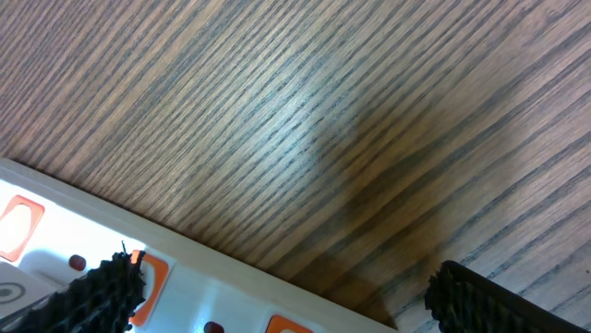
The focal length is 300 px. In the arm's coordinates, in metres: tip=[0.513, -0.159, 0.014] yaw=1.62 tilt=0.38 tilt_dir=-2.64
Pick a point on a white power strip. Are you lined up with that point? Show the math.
White power strip: at (216, 290)
Where the gripper would land: (300, 255)
Gap right in the image ≈ -0.024 m
Gap up in the image ≈ -0.006 m
Image right, in the arm's axes = (cos(yaw), sin(yaw)) = (cos(1.62), sin(1.62)) = (-0.049, 0.999)
Image up, in the arm's axes = (-sin(yaw), cos(yaw)) = (-0.999, -0.049)
Move = gap right · image right + gap up · image up = -0.024 · (-0.049, 0.999) + (-0.006) · (-0.999, -0.049) = (0.007, -0.024) m
Target = tip + move = (0.513, -0.159) + (0.007, -0.024) = (0.520, -0.183) m
Distance to move = √(0.007² + (-0.024)²) = 0.025 m
Lined up (within 0.02 m)? 0.025 ≥ 0.02, so no
